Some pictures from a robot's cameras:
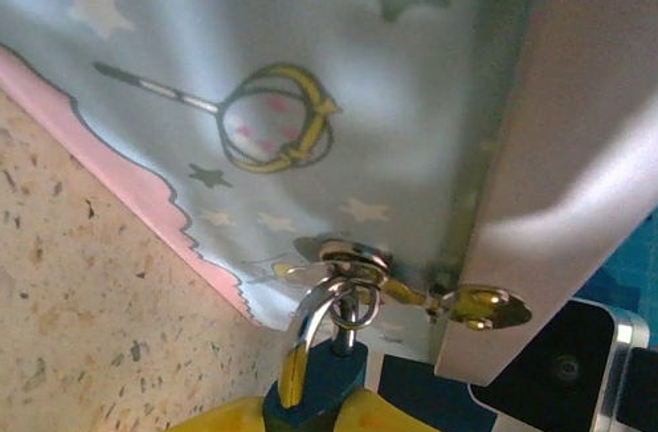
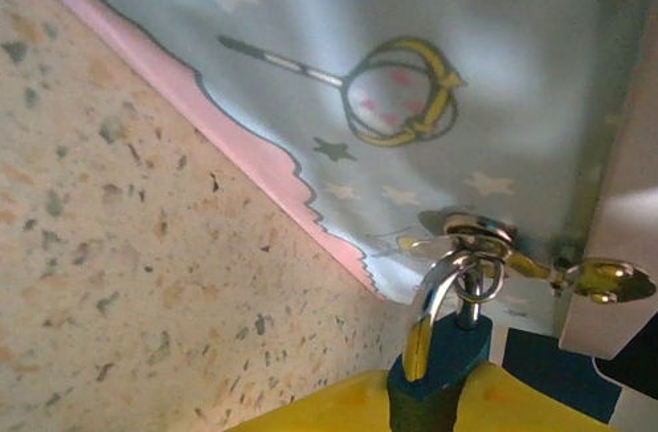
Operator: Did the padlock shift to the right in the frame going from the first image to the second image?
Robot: yes
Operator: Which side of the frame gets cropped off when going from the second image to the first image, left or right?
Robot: left
